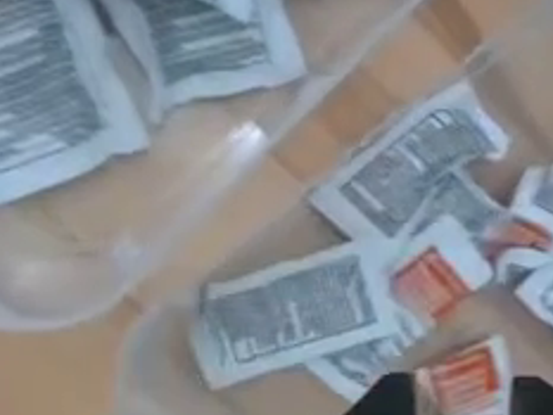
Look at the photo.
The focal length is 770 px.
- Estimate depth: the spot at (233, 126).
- 0.234 m.
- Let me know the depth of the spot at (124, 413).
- It's 0.230 m away.
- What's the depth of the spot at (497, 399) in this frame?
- Estimated at 0.232 m.
